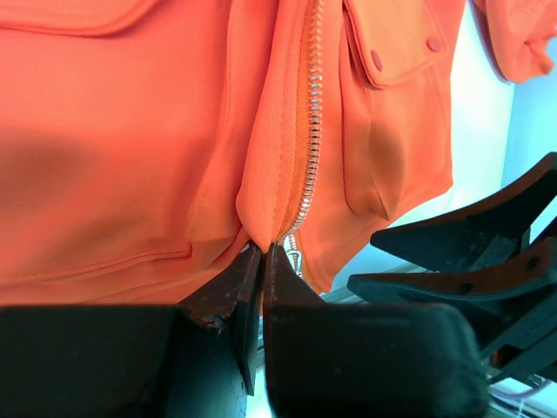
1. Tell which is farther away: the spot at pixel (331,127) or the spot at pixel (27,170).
In terms of distance to the camera, between the spot at pixel (331,127) and the spot at pixel (27,170) the larger belongs to the spot at pixel (331,127).
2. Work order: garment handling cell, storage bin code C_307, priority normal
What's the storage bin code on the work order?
C_307
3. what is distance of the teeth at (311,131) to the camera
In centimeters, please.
Along the camera's viewing axis, the teeth at (311,131) is 14.2 cm out.
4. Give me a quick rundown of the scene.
An orange garment with a metal zipper and a buttoned flap pocket is spread over a pale surface. Dark gripper fingers at the bottom pinch it near the zipper, and another dark gripper-like tool is at the right.
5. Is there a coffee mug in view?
No, no mug.
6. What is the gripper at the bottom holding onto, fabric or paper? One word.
Fabric
